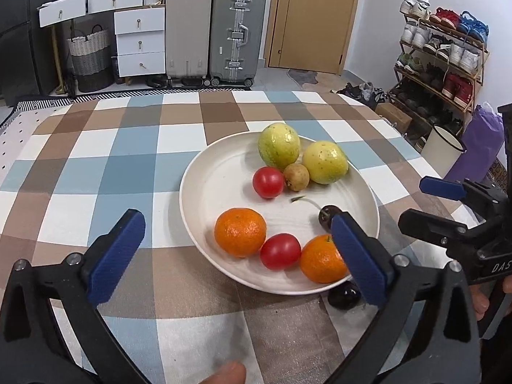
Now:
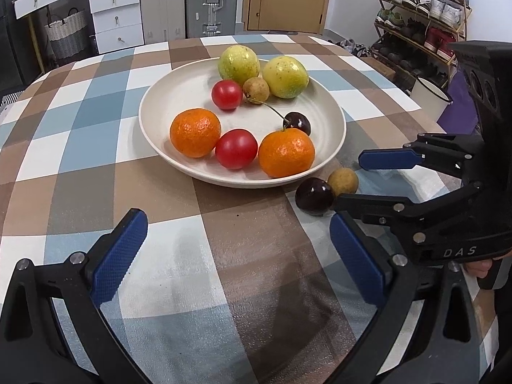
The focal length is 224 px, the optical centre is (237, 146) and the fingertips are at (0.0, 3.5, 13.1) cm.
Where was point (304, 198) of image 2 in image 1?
[337, 298]
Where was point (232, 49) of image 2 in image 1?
[274, 127]
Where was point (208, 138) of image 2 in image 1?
[254, 242]
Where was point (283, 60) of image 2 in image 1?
[326, 147]
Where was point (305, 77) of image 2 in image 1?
[345, 166]
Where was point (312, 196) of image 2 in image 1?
[344, 298]
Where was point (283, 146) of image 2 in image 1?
[326, 255]
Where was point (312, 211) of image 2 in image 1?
[343, 309]
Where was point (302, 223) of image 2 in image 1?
[334, 324]
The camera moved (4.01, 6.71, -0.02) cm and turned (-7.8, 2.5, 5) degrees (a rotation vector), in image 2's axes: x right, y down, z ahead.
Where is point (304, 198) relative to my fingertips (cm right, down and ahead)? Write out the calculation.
Same point in image 1: (337, 298)
Lens distortion: too large to triangulate
Depth by eye ≈ 17.6 cm
Right of the camera ≈ 5.5 cm
Down from the camera ≈ 4.2 cm
From the fingertips = (right, down, depth) − fingertips = (5.5, 4.2, 17.6) − (0.0, 3.5, 13.1) = (5.5, 0.7, 4.5) cm
Between the fingers? no
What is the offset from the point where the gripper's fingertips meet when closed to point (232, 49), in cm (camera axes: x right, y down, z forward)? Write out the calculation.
Same point in image 1: (274, 127)
Lens distortion: too large to triangulate
Depth by eye ≈ 28.4 cm
Right of the camera ≈ -0.7 cm
Down from the camera ≈ -13.2 cm
From the fingertips = (right, down, depth) − fingertips = (-0.7, -13.2, 28.4) − (0.0, 3.5, 13.1) = (-0.7, -16.7, 15.3) cm
Between the fingers? no
